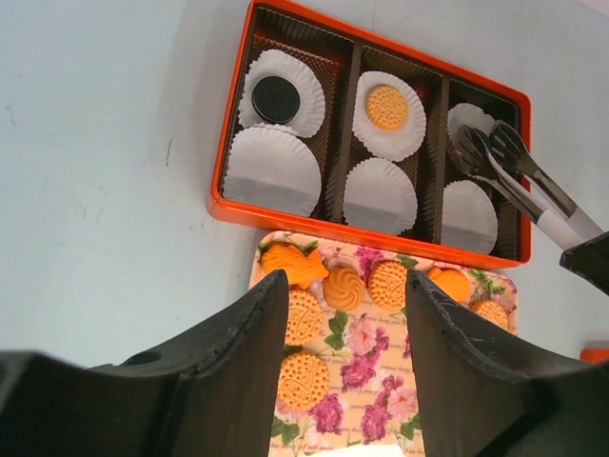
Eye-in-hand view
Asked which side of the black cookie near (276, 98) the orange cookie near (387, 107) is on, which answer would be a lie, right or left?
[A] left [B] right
A
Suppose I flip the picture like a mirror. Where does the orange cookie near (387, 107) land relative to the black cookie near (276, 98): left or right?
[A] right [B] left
B
